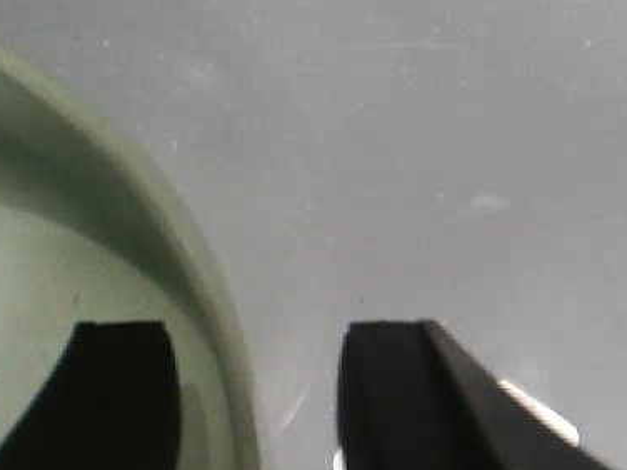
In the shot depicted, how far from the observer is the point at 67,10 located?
0.160 metres

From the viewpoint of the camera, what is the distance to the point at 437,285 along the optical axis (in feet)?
0.538

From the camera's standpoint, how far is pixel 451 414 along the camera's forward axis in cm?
9.5

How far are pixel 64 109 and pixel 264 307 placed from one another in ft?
0.185

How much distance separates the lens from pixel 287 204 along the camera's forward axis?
0.164 metres

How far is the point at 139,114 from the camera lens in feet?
0.531

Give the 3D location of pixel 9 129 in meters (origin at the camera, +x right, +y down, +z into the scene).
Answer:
(-0.055, -0.019, 0.143)

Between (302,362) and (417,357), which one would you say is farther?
(302,362)

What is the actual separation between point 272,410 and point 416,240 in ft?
0.149

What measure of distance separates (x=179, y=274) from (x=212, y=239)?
1.2cm

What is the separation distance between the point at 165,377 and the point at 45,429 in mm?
16

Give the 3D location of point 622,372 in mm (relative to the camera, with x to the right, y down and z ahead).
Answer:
(57, 25, 164)

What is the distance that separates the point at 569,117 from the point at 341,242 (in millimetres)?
48

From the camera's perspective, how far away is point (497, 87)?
157mm

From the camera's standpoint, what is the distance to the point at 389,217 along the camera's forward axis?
16.2cm

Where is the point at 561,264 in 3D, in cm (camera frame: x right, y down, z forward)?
(4.6, 0.5, 16.1)

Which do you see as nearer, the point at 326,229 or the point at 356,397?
the point at 356,397

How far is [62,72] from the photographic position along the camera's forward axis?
16.2 cm

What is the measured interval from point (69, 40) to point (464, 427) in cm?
11.2

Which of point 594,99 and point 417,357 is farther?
point 594,99

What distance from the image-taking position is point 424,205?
0.161 meters
